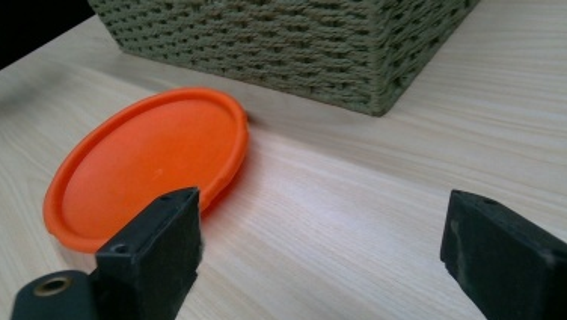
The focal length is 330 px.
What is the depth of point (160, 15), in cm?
31.2
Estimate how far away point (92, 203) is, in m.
0.230
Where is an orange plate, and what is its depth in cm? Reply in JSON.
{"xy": [168, 147], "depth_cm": 25.6}
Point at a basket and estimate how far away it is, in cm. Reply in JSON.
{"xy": [340, 52], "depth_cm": 20.5}
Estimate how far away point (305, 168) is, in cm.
21.1
